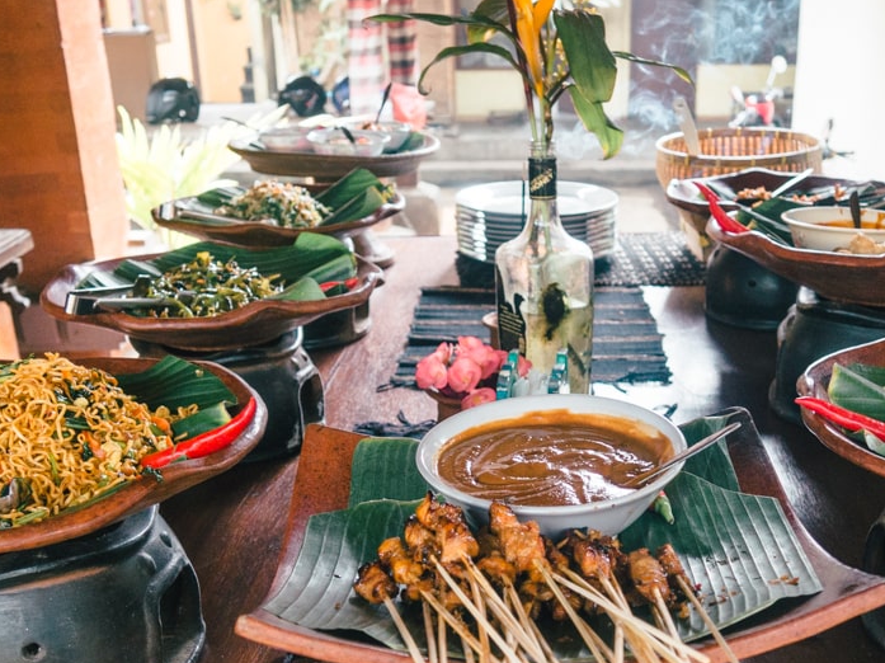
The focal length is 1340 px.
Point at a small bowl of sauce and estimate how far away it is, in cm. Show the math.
Position in the image: (551, 461)
Endpoints: (417, 457), (677, 466)
Apparent span = √((677 − 417)² + (466 − 457)²) = 260 px
True span ≈ 17.4 cm
Depth = focal length × true span ÷ apparent span = 1340 × 17.4 ÷ 260 = 89.7 cm
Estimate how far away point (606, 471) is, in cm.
88.4
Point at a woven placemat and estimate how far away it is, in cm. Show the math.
Position in the image: (611, 332)
Endpoints: (412, 327), (660, 341)
Apparent span = √((660 − 412)² + (341 − 327)²) = 248 px
True span ≈ 30.0 cm
Depth = focal length × true span ÷ apparent span = 1340 × 30.0 ÷ 248 = 162.1 cm
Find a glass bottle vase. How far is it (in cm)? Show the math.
Position in the image: (547, 291)
Endpoints: (536, 142), (552, 393)
Apparent span = √((552 − 536)² + (393 − 142)²) = 252 px
True span ≈ 22.5 cm
Depth = focal length × true span ÷ apparent span = 1340 × 22.5 ÷ 252 = 119.6 cm
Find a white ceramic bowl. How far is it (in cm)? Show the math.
Position in the image: (551, 515)
Endpoints: (417, 454), (677, 470)
Apparent span = √((677 − 417)² + (470 − 454)²) = 260 px
True span ≈ 16.5 cm
Depth = focal length × true span ÷ apparent span = 1340 × 16.5 ÷ 260 = 85.0 cm
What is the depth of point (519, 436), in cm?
92.9
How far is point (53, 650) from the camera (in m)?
0.853
